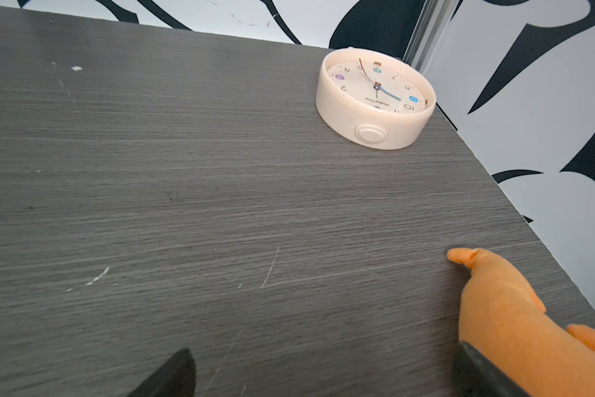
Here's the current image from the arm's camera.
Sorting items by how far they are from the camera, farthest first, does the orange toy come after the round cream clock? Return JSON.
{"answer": "yes"}
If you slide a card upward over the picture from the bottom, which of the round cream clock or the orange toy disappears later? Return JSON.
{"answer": "the round cream clock"}
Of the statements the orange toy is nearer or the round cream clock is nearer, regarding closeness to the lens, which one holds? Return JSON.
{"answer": "the orange toy is nearer"}
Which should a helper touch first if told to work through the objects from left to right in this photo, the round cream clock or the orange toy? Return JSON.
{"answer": "the round cream clock"}
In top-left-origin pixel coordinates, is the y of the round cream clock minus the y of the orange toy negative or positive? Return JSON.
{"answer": "negative"}
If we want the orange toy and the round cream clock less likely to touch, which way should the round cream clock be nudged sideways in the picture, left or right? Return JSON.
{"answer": "left"}
